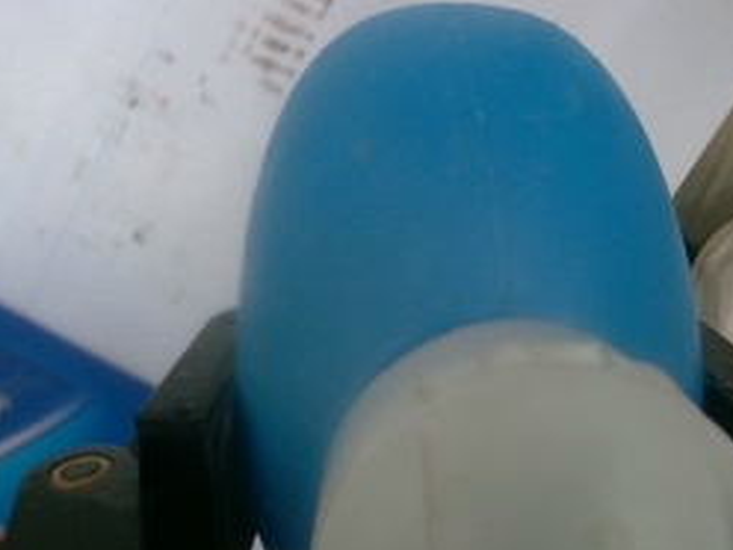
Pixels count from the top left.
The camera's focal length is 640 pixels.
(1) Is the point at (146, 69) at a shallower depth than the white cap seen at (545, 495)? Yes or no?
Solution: no
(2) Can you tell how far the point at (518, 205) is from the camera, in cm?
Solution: around 7.2 centimeters
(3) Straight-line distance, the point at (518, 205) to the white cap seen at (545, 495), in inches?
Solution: around 1.4 inches
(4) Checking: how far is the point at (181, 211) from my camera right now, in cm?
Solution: around 38.3 centimeters
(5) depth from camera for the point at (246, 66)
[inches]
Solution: around 14.4 inches
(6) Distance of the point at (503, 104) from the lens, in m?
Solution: around 0.078 meters
